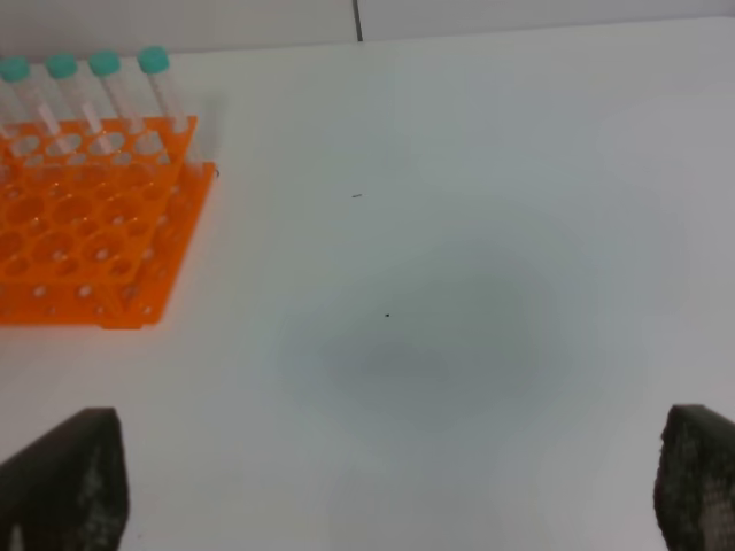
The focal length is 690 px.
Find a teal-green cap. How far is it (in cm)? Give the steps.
Location: (152, 57)
Endpoints: (139, 63), (166, 57)
Apparent span = √((166 - 139)² + (63 - 57)²) = 28 px
True span ≈ 1.9 cm
Distance = focal length · true span / apparent span = 690 · 1.9 / 28 = 46.8 cm
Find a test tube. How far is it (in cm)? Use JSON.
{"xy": [62, 68], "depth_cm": 50.6}
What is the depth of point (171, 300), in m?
0.502
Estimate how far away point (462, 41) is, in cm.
68.3
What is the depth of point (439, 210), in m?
0.532
